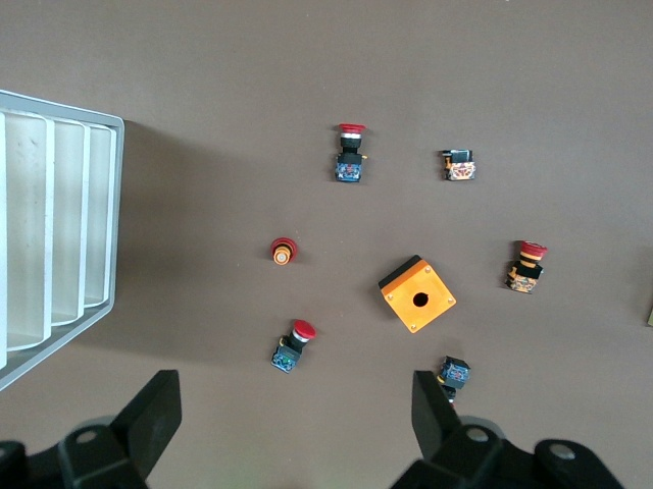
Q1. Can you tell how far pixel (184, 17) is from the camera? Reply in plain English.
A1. The camera is 52.1cm from pixel (184, 17).

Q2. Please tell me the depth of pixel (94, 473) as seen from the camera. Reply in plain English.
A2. Maybe 8.7cm.

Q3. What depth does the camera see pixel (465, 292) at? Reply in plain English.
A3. The camera is 62.3cm from pixel (465, 292).

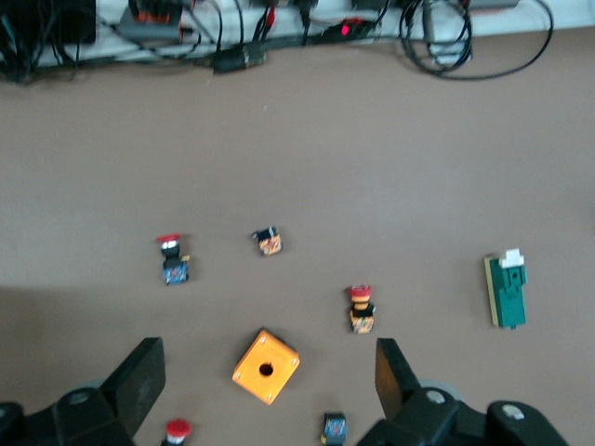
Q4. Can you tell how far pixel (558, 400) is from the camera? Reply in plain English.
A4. The camera is 64.5cm from pixel (558, 400).

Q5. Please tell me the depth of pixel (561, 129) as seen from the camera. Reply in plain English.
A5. Maybe 66.4cm.

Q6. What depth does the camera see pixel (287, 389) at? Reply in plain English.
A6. The camera is 60.4cm from pixel (287, 389).

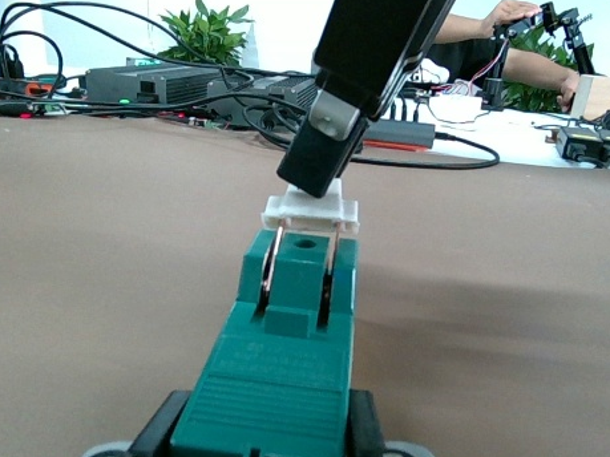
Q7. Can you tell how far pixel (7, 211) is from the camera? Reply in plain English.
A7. The camera is 34.1cm from pixel (7, 211).

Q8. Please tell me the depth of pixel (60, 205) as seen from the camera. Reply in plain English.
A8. Maybe 36.3cm.

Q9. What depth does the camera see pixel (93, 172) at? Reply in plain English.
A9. The camera is 44.2cm from pixel (93, 172).

